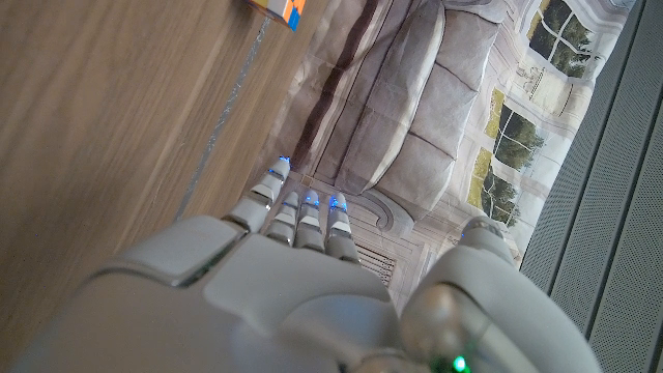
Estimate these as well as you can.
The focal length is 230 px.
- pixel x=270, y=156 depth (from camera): 56.9 cm.
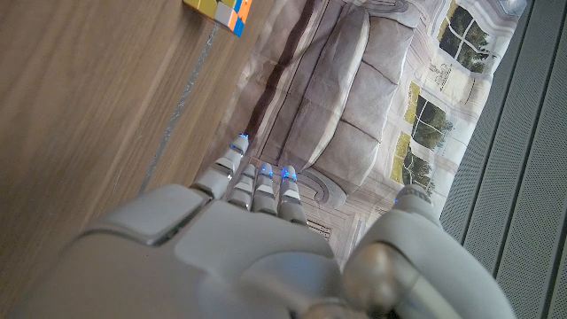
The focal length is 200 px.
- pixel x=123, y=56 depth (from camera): 17.7 cm.
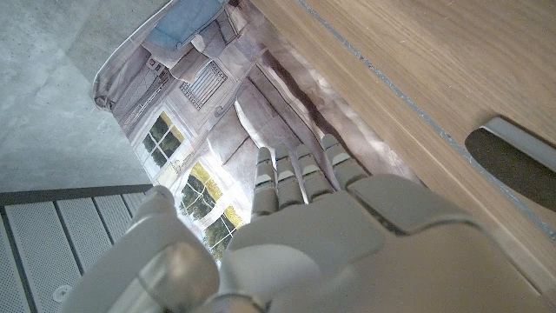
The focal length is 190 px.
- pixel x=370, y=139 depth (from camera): 60.9 cm.
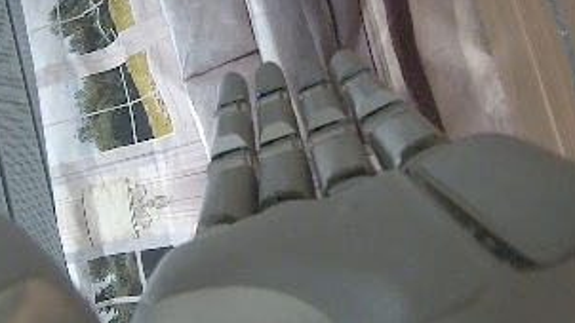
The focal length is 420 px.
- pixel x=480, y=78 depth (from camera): 62.6 cm.
